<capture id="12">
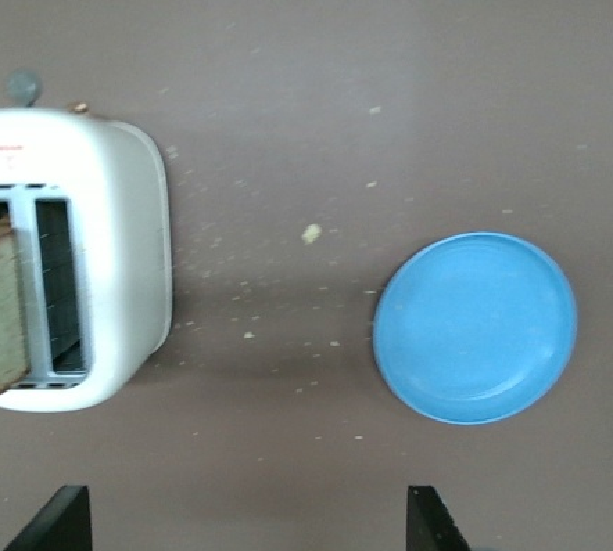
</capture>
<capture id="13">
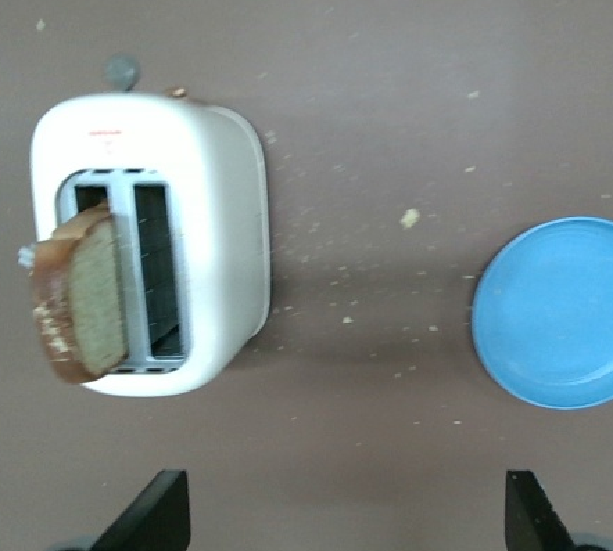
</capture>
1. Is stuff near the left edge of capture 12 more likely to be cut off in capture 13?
no
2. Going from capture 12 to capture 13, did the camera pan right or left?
left
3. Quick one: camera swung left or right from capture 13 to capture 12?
right
